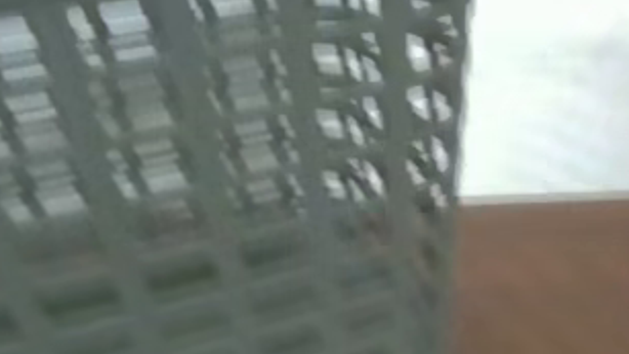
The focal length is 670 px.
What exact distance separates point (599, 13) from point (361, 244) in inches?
15.36

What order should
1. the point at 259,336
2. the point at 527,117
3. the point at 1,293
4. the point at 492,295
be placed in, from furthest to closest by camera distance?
the point at 527,117 > the point at 492,295 > the point at 259,336 > the point at 1,293

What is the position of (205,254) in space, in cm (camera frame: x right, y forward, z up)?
(-3.9, 24.3, -2.9)

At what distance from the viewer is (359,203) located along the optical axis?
256 mm

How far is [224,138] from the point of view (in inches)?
8.87

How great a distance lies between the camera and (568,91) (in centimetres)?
57.5

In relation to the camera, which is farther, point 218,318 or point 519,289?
point 519,289

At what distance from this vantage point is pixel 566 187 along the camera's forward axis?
0.608 meters

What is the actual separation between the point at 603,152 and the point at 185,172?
47.3cm

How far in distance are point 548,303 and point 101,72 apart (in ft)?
1.161

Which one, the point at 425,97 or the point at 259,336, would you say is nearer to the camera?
the point at 425,97

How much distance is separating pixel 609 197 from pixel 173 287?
0.475m

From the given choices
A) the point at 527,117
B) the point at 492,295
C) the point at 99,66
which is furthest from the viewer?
the point at 527,117

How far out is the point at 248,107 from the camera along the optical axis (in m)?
0.224

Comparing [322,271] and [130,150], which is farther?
[322,271]

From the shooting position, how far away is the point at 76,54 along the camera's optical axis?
0.652 ft

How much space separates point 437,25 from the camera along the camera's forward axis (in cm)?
23.9

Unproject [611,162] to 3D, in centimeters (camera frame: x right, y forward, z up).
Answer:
(26.9, 59.1, 1.3)

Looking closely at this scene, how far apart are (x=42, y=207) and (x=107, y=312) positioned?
4.8 centimetres

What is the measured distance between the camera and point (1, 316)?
22.9 cm

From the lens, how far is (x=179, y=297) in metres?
0.248

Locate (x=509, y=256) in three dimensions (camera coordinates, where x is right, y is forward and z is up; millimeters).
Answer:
(154, 517, -64)

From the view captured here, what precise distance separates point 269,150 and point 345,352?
106 mm
